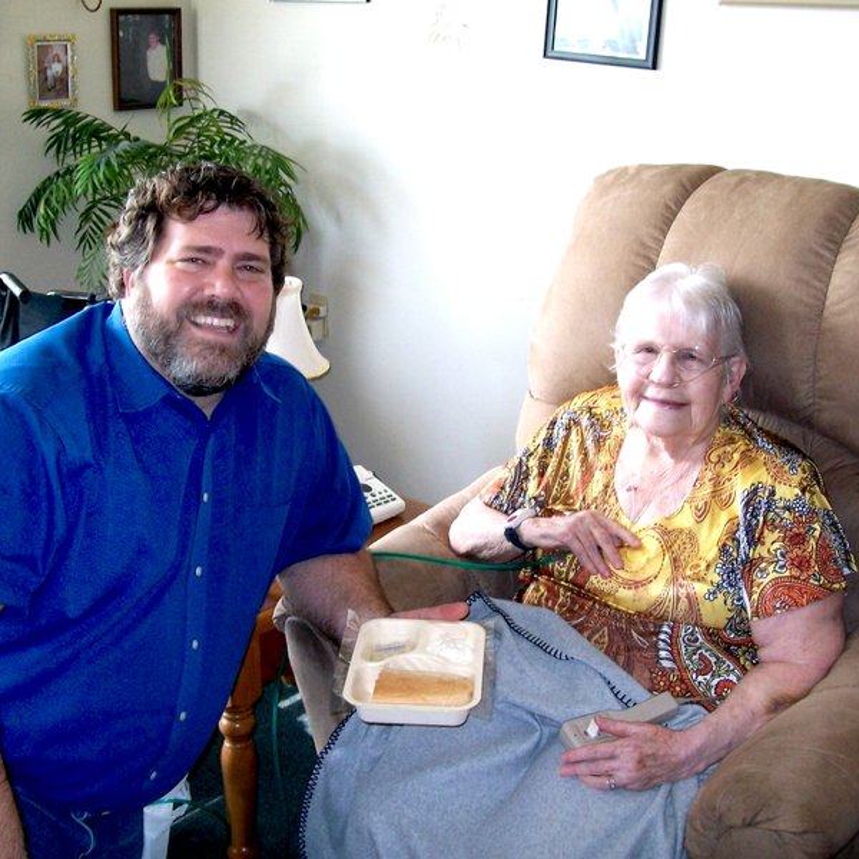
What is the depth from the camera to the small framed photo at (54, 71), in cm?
303.5
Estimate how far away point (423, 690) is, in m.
1.425
